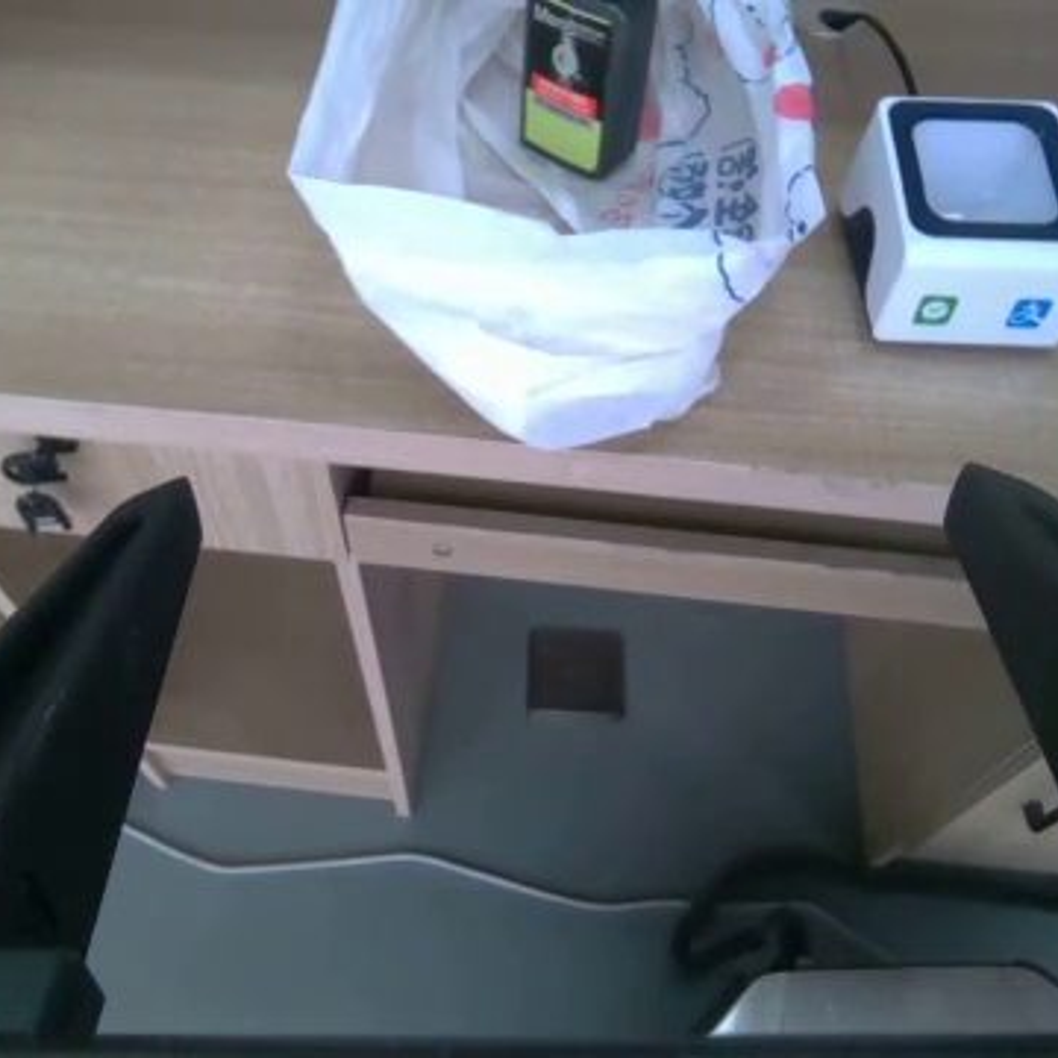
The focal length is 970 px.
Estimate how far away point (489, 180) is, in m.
0.533
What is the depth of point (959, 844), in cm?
93.4
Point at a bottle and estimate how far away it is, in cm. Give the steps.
Position in the image: (568, 136)
Endpoints: (523, 84), (643, 90)
Size in pixels = √((643 − 523)² + (90 − 84)²) = 120 px
Real size ≈ 6.5 cm
Distance = focal length × real size ÷ size in pixels = 970 × 6.5 ÷ 120 = 52.5 cm
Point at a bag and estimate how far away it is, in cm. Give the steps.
Position in the image: (553, 280)
Endpoints: (318, 223), (815, 223)
Size in pixels = 815 − 318 = 497 px
Real size ≈ 22.8 cm
Distance = focal length × real size ÷ size in pixels = 970 × 22.8 ÷ 497 = 44.5 cm
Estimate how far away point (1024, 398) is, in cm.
46.8
